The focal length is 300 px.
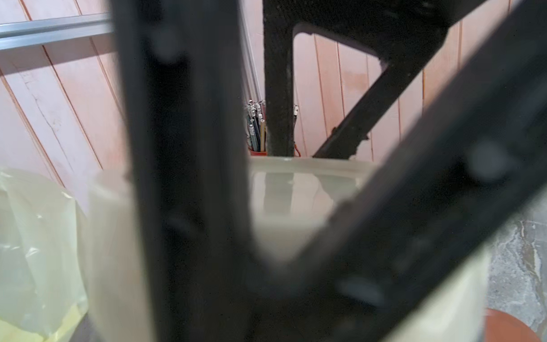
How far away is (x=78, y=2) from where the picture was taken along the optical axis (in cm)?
51.2

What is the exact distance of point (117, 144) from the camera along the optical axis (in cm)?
57.9

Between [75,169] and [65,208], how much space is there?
0.433m

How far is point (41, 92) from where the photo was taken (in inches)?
19.15

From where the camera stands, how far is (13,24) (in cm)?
43.4

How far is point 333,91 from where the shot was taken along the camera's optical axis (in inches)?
27.95

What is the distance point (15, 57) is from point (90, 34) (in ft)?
0.334

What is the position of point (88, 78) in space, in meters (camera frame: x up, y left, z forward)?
(0.148, 0.311, 0.534)

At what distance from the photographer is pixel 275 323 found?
3.9cm

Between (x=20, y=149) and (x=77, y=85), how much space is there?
0.124 metres

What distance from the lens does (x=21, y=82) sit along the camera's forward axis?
1.536 feet

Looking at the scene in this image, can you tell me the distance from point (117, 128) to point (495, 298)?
0.634 meters

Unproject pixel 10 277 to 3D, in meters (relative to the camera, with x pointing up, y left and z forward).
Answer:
(-0.039, 0.104, 0.131)

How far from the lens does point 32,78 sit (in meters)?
0.477

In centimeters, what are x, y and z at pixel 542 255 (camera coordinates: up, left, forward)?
(-10.5, -36.0, 37.9)

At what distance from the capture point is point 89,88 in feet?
1.760
